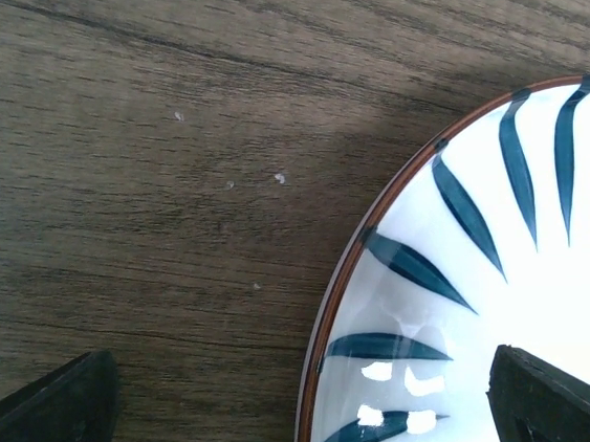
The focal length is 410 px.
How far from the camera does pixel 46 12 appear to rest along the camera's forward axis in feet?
0.316

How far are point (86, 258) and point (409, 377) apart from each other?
0.090m

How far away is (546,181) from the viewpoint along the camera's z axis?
0.128 meters

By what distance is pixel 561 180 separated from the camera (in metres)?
0.130

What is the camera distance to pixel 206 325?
0.346 ft

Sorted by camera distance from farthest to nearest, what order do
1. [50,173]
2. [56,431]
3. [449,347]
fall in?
[449,347] → [50,173] → [56,431]

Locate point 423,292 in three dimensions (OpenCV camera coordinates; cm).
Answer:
(3.6, 2.0, 11.4)

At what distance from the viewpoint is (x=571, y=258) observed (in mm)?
132

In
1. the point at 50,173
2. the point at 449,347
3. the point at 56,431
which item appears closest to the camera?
the point at 56,431

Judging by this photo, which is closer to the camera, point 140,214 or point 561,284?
point 140,214

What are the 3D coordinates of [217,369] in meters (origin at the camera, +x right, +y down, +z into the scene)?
(-0.020, 0.038, 0.106)

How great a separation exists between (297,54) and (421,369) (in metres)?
0.095

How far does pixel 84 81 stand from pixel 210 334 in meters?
0.069

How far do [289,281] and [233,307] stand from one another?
0.017 meters

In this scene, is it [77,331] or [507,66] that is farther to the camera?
[507,66]

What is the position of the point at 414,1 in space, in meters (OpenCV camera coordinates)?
(0.037, -0.068, 0.126)

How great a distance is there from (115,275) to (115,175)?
0.080ft

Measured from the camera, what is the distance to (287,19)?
114 millimetres

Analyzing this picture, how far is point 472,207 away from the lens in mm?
119

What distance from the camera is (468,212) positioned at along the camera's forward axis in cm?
11.9

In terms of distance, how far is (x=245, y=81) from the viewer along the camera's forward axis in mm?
110

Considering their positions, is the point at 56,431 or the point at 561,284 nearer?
the point at 56,431

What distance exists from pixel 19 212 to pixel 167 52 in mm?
52
